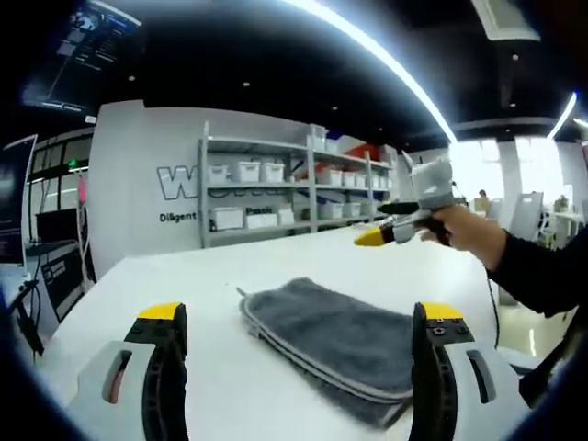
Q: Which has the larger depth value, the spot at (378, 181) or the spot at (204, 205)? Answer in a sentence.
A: The spot at (378, 181) sits farther back.
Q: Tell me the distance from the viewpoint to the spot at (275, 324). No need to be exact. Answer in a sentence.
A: The spot at (275, 324) sits about 0.3 m away.
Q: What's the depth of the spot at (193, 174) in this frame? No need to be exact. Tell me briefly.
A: About 2.6 m.
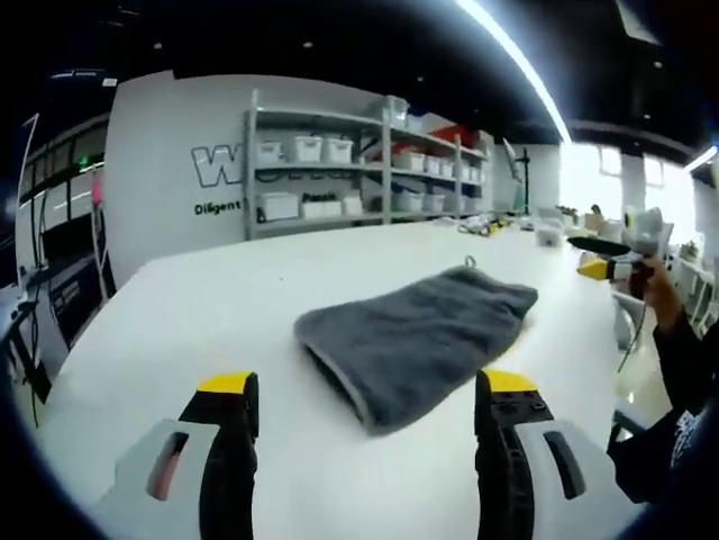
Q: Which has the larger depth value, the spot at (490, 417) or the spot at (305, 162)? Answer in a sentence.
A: The spot at (305, 162) sits farther back.
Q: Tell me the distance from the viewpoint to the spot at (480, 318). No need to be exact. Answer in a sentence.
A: The spot at (480, 318) sits about 0.3 m away.
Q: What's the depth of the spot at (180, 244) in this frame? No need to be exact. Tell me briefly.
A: About 2.2 m.
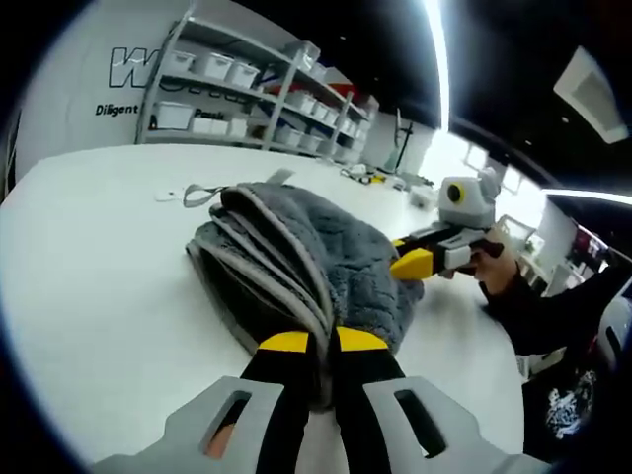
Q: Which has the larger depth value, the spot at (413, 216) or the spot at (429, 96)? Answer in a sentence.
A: The spot at (429, 96) sits farther back.
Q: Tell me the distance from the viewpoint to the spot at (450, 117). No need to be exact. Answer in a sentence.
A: The spot at (450, 117) sits about 4.0 m away.
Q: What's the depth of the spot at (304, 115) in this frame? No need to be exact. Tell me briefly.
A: About 2.7 m.
